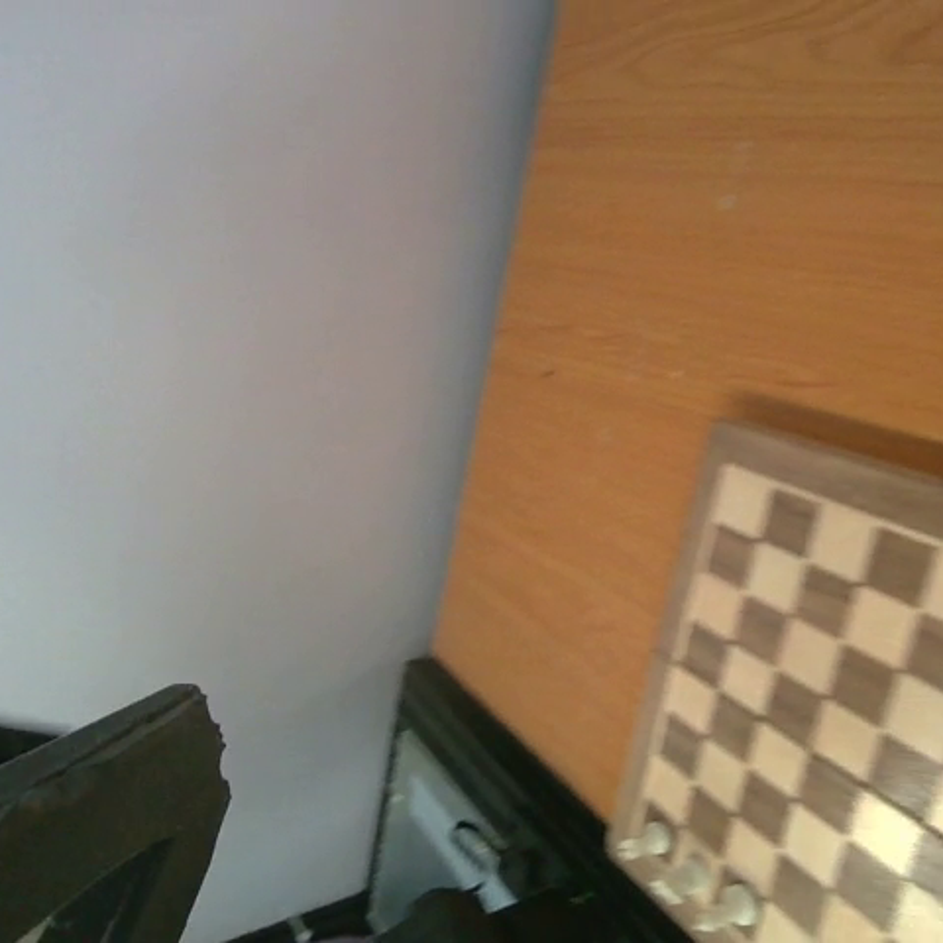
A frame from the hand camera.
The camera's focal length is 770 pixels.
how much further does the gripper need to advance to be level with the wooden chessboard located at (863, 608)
9.0 in
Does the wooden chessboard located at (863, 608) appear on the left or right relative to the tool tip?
right
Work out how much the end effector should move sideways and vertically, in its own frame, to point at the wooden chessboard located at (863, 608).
4.9 in right / 5.6 in down
